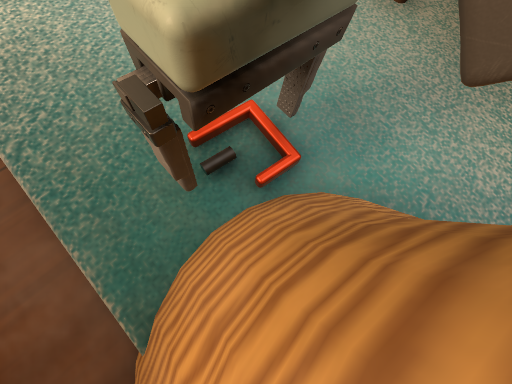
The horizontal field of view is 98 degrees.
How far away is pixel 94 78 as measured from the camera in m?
0.244

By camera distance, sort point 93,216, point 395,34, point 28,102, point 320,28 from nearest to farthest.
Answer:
point 320,28
point 93,216
point 28,102
point 395,34

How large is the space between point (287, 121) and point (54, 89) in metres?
0.248

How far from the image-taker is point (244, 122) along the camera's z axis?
24.1 centimetres

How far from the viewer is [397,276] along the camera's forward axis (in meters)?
0.052

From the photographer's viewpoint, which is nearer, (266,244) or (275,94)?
(266,244)

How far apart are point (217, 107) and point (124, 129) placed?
0.174 meters

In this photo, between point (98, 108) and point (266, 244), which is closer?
point (266, 244)

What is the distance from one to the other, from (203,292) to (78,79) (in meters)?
0.267

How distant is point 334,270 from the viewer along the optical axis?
69 millimetres

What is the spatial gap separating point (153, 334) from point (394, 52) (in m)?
0.410

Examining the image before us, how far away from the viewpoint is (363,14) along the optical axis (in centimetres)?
31.9

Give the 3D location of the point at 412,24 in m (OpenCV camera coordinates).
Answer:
(0.224, -0.240, 0.321)

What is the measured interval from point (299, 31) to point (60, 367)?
0.939 feet

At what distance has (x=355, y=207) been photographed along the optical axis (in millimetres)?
146

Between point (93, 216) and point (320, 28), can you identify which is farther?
point (93, 216)

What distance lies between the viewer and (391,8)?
329 millimetres

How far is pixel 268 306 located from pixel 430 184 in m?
0.244

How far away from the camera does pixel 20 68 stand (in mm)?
240

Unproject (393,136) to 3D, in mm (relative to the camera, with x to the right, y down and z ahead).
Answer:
(155, -62, 252)

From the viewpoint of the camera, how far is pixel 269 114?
0.813 ft

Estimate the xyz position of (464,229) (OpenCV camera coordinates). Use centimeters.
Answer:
(6.2, 1.1, 6.7)

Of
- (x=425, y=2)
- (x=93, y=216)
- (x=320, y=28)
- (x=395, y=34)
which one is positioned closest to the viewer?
(x=320, y=28)
